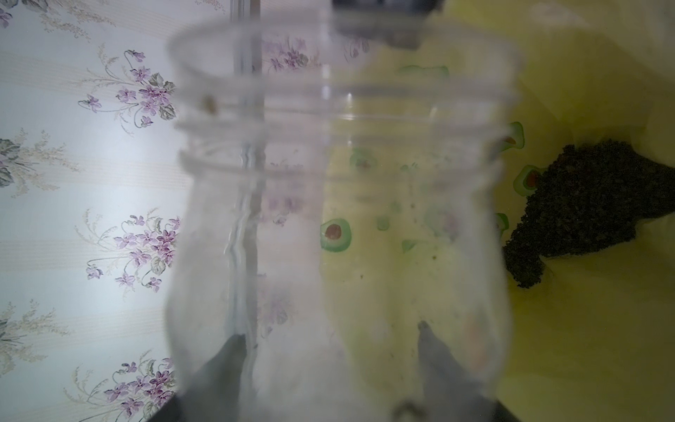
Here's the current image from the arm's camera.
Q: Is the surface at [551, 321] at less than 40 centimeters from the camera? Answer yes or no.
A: yes
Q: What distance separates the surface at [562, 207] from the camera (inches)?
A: roughly 11.1 inches
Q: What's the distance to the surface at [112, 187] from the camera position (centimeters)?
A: roughly 36.6 centimeters
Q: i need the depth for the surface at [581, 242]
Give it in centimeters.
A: roughly 27.4 centimeters
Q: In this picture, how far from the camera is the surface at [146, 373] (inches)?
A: roughly 14.7 inches
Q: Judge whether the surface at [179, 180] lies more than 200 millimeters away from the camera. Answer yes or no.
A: yes
